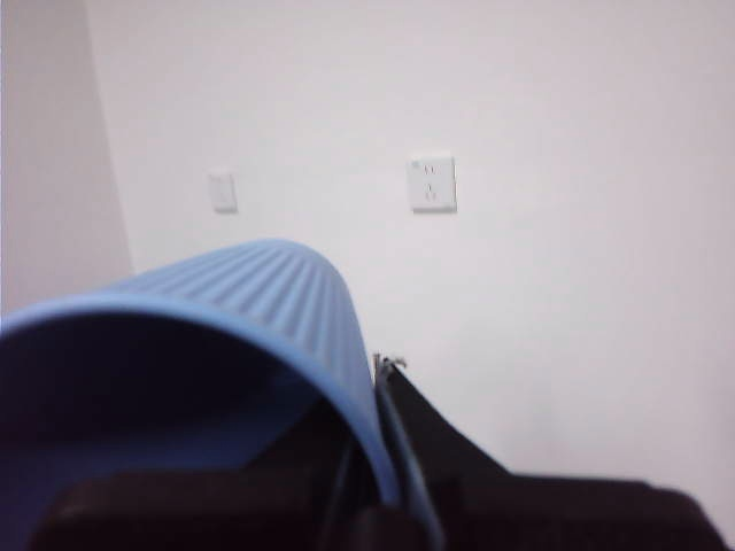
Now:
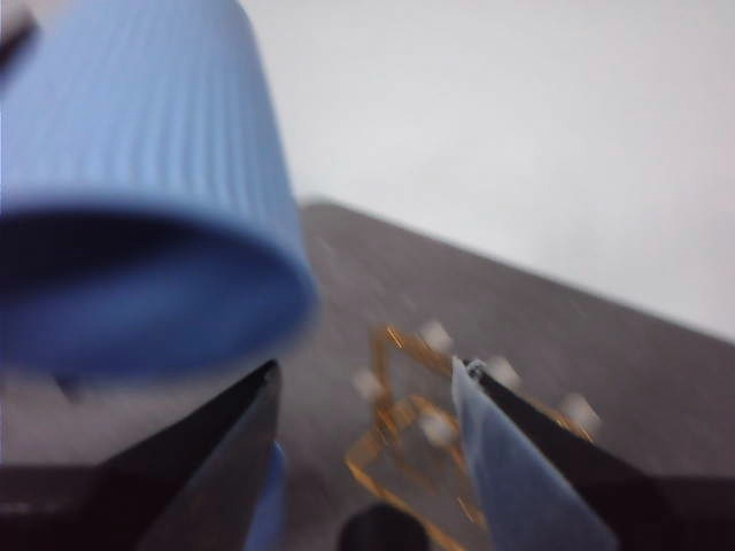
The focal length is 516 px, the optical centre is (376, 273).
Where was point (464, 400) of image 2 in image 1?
on the gripper
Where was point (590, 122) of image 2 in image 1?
[557, 345]
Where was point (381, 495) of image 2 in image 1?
out of view
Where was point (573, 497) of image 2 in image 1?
on the gripper
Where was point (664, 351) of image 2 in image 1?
out of view
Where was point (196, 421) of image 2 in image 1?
on the gripper
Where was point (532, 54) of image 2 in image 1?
[497, 291]
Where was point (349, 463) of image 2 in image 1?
out of view
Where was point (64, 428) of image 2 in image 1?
out of view
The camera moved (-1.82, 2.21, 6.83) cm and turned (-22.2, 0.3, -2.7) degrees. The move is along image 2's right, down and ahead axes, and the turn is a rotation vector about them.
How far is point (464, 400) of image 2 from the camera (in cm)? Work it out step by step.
Match in image 1: it moves with the camera, so can't triangulate
Estimated depth ≈ 12.8 cm
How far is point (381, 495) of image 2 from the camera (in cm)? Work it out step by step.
Match in image 1: out of view, so can't triangulate
Estimated depth ≈ 54.5 cm
